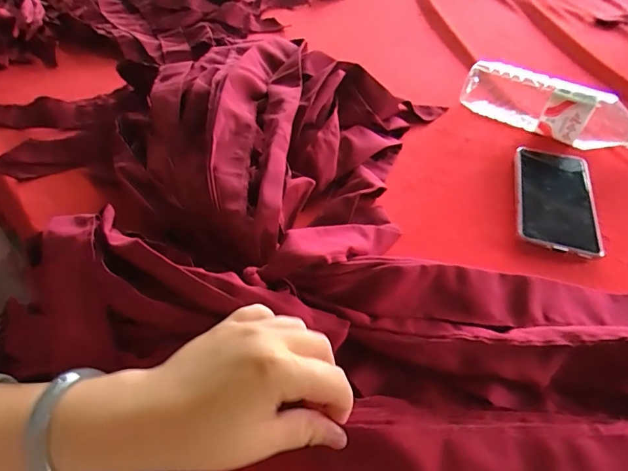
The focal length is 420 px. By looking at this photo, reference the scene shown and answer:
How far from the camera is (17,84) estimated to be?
2.018 ft

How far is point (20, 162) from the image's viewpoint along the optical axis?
18.50 inches

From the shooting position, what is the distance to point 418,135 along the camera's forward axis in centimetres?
56.6

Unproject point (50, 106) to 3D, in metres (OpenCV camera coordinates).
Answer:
(-0.345, -0.169, 0.532)

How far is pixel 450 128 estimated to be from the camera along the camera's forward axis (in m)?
0.580

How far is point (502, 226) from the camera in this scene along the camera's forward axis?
0.450 meters

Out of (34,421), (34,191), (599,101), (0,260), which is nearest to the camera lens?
(34,421)

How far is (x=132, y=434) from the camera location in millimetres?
201

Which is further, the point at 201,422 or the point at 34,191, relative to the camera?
the point at 34,191

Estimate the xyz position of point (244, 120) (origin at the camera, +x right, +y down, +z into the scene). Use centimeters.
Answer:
(-6.6, -11.0, 40.1)

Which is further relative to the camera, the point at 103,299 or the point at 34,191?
the point at 34,191

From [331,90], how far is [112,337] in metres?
0.341

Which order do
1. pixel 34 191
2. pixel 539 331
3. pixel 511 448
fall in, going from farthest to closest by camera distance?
1. pixel 34 191
2. pixel 539 331
3. pixel 511 448

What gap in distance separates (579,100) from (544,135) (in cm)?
5.4

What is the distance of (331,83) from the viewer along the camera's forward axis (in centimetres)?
47.7

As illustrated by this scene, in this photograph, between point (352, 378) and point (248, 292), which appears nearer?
point (248, 292)

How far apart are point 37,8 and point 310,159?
664 mm

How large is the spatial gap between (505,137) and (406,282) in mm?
355

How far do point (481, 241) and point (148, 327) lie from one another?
330 millimetres

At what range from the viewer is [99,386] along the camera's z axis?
22.7 cm

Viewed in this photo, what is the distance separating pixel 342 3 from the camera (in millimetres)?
893

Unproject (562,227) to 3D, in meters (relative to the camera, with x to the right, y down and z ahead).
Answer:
(0.246, -0.008, 0.440)

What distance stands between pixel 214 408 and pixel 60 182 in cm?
38.3
